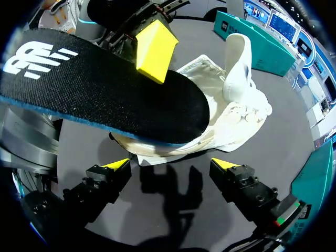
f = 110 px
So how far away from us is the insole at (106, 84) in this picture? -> Approx. 5.0 centimeters
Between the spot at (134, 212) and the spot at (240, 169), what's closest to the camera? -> The spot at (240, 169)
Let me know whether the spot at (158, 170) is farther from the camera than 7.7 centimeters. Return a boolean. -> True
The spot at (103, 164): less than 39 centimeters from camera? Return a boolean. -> True
